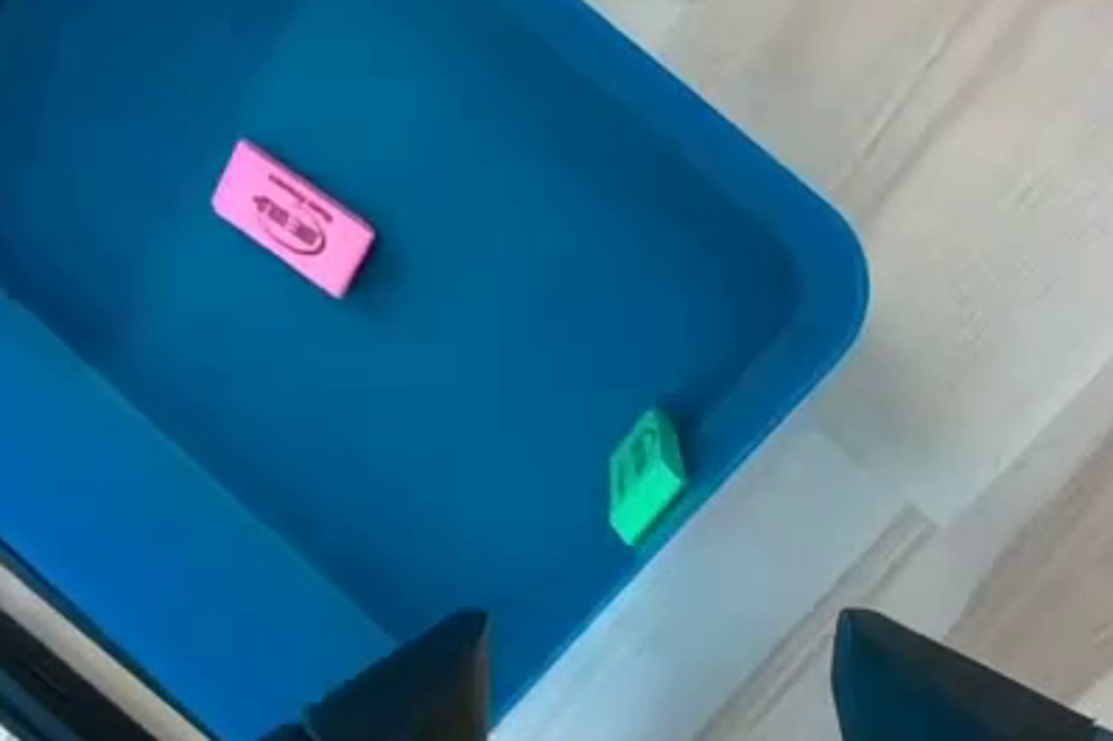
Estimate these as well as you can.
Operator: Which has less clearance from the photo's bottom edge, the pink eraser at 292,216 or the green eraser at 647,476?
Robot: The green eraser
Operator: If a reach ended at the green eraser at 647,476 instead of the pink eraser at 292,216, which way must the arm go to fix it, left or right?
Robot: Left
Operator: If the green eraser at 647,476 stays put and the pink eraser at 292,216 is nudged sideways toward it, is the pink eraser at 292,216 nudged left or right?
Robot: Right
